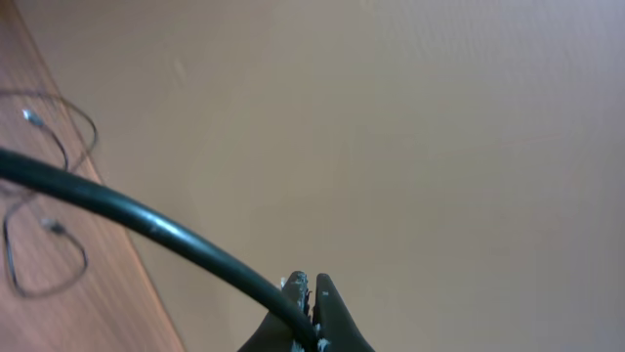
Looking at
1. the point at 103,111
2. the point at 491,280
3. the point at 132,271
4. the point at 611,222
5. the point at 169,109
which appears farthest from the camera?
the point at 132,271

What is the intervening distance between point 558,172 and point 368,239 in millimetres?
244

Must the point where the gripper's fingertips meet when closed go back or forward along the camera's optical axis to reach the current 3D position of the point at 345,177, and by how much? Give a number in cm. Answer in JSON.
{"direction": "forward", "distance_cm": 33.9}

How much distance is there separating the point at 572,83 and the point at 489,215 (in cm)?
17.1

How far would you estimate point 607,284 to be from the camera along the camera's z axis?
1.292 ft

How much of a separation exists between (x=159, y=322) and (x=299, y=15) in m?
0.588

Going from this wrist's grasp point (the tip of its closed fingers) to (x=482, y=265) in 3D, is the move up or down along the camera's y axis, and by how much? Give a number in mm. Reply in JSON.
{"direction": "down", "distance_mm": 86}

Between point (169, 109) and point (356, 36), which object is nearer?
point (356, 36)

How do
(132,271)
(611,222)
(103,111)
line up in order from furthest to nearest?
(132,271) > (103,111) > (611,222)

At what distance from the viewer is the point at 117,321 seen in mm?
528

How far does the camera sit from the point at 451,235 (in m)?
0.422

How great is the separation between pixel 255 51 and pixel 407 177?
0.844 ft

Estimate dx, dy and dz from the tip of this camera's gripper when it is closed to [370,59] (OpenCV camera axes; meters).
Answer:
(0.069, -0.174, 0.282)

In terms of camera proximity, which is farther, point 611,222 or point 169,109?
point 169,109

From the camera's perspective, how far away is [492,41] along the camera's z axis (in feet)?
1.111

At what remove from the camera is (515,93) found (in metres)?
0.349

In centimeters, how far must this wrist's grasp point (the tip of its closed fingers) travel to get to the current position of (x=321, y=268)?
41.2

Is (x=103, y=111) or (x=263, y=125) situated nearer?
(x=263, y=125)

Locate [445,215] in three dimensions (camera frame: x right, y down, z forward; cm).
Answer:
(17.4, 5.1, 41.6)

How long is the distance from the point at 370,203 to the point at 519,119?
202 mm

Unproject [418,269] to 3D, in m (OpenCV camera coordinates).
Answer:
(0.150, 0.132, 0.451)

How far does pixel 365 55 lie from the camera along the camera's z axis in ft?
1.238

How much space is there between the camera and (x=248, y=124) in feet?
1.470

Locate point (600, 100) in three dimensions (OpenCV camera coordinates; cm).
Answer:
(30.3, -8.1, 33.2)

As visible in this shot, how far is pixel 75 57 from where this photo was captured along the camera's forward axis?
19.16 inches

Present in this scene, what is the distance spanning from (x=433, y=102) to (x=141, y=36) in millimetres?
410

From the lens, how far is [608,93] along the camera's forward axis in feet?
1.075
